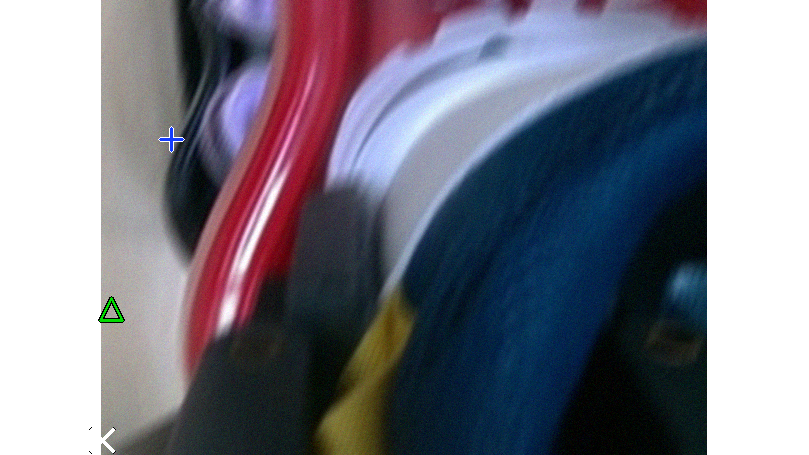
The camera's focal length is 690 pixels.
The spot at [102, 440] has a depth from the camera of forty-six centimetres.
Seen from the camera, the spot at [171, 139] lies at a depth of forty-three centimetres.
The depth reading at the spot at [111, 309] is forty-four centimetres.
